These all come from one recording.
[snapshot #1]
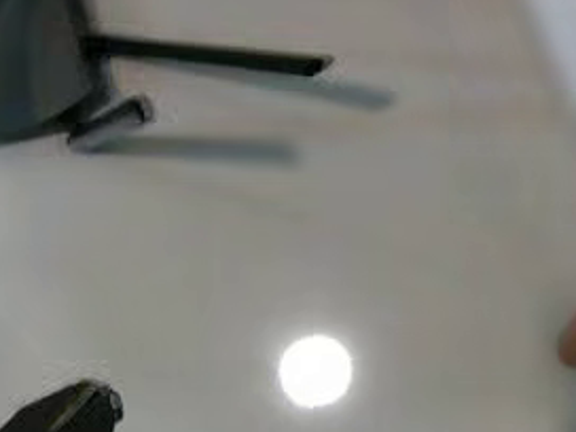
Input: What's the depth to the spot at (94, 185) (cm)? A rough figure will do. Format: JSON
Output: {"result_cm": 72}
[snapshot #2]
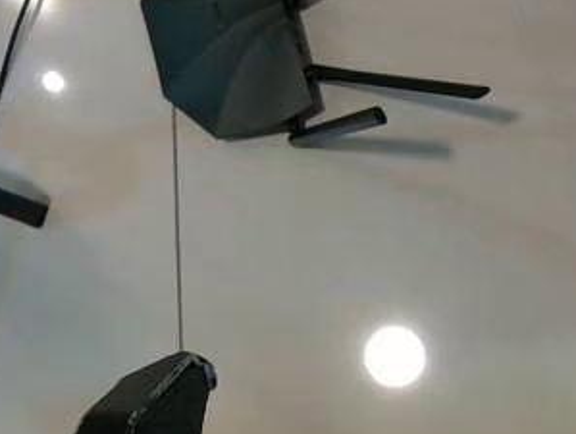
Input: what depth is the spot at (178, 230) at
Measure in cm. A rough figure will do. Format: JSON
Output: {"result_cm": 86}
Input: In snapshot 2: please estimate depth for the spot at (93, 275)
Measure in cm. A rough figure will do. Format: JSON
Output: {"result_cm": 87}
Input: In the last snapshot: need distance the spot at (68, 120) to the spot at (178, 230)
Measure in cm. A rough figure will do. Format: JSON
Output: {"result_cm": 17}
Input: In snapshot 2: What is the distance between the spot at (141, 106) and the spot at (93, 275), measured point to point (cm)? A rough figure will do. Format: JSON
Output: {"result_cm": 19}
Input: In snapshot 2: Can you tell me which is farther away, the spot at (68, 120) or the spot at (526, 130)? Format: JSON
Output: {"result": "spot at (68, 120)"}
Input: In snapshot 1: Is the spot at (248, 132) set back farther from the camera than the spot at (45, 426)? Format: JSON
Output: {"result": true}
